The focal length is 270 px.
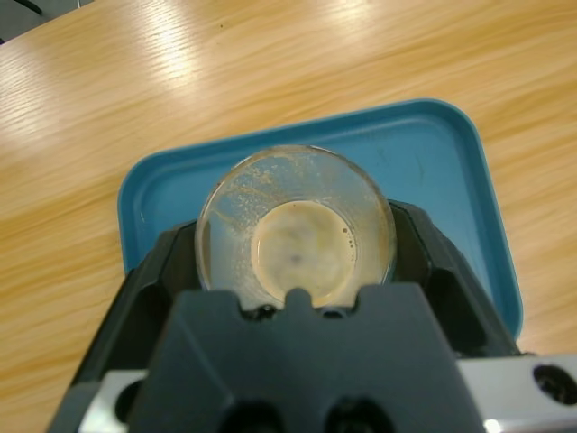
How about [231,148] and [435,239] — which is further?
[231,148]

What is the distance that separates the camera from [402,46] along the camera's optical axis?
192 millimetres

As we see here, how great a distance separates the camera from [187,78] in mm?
202

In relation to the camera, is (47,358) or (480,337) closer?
(480,337)

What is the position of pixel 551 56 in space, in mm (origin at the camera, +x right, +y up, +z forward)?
(185, 128, 183)

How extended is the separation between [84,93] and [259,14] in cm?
14.9

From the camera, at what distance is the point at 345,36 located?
0.20 meters

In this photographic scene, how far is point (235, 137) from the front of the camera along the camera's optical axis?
0.592 ft

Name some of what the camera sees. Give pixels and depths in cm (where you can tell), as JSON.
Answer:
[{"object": "tumbler", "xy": [296, 184]}, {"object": "tray", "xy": [433, 152], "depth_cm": 18.0}, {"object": "little tan-brown coffee", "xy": [297, 253]}]

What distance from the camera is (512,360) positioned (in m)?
0.05

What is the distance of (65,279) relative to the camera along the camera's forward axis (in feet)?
0.63

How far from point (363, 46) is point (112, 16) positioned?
205mm

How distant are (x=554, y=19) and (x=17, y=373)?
0.48m

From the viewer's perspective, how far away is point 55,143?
0.670ft

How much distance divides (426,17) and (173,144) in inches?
8.18

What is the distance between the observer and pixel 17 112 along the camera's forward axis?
0.21 metres

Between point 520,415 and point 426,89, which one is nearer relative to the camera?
point 520,415

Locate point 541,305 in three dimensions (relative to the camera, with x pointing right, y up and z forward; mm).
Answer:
(158, -46, 168)
